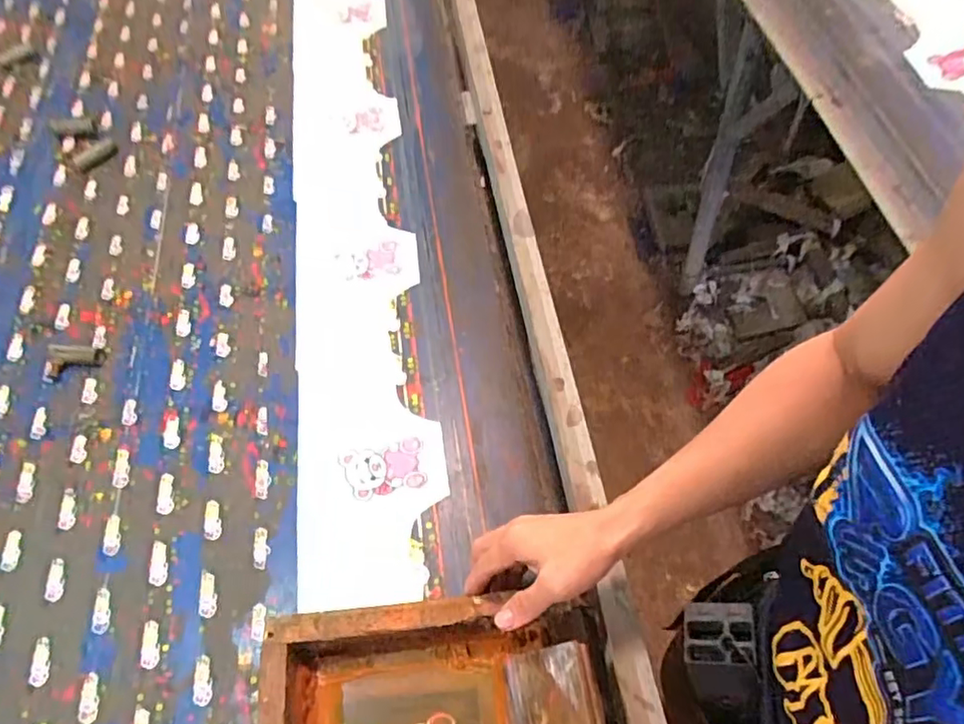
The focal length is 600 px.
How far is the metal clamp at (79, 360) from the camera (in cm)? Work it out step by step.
Edge pixels: (45, 368), (105, 350)
Real size ≈ 7.3 cm
Size in pixels = √((105 - 45)² + (368 - 350)²) = 63 px
Depth = focal length · real size / size in pixels = 600 · 7.3 / 63 = 69.5 cm
